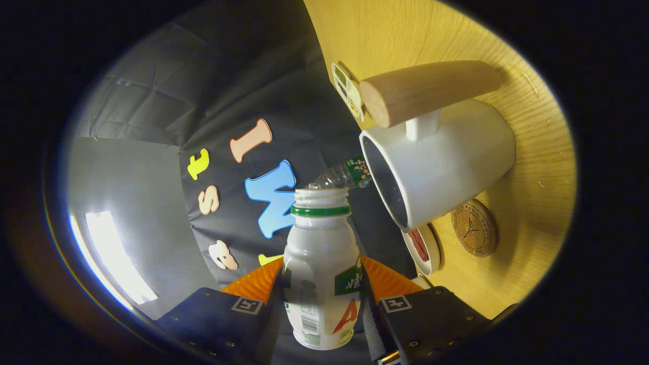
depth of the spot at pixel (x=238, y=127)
Estimated at 37.0 inches.
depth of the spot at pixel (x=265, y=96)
Estimated at 35.0 inches.
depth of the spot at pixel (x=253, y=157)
Estimated at 35.5 inches.
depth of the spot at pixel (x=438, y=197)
Estimated at 2.7 inches.
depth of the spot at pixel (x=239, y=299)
Estimated at 2.4 inches.
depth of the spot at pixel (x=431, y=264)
Estimated at 9.2 inches.
